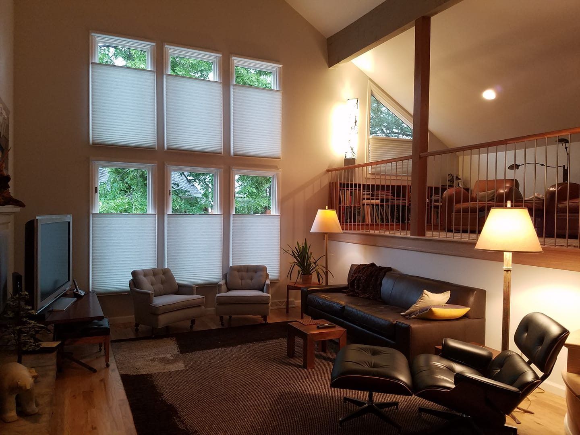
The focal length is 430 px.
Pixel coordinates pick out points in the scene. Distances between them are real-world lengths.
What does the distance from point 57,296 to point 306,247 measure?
11.6 feet

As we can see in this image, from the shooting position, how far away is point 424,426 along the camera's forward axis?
304cm

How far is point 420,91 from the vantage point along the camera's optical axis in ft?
18.2

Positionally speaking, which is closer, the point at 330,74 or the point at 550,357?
the point at 550,357

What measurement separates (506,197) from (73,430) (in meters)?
5.07

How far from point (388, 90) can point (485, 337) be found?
16.5ft

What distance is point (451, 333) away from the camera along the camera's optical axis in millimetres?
4008

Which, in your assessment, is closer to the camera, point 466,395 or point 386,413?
point 466,395

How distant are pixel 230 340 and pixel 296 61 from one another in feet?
15.1

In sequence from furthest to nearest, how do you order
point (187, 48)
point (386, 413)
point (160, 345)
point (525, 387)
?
point (187, 48) → point (160, 345) → point (386, 413) → point (525, 387)

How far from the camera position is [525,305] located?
3.97 m

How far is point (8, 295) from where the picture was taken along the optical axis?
412cm

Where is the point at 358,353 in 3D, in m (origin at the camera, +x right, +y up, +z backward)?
(0.52, -1.05, -3.29)

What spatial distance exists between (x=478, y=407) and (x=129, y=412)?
2444 millimetres

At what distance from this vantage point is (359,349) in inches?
134

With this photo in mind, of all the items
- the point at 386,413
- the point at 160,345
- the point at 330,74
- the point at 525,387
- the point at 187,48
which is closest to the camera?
the point at 525,387

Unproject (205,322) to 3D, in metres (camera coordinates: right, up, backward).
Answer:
(-1.16, -1.44, -5.88)

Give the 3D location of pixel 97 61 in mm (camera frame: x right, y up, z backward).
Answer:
(-2594, 2101, -5773)

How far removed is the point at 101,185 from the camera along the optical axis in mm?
5812

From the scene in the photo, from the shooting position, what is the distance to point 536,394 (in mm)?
3725

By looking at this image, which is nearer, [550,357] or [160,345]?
[550,357]

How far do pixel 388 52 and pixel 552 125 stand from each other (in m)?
2.84

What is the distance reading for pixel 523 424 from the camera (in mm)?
3119
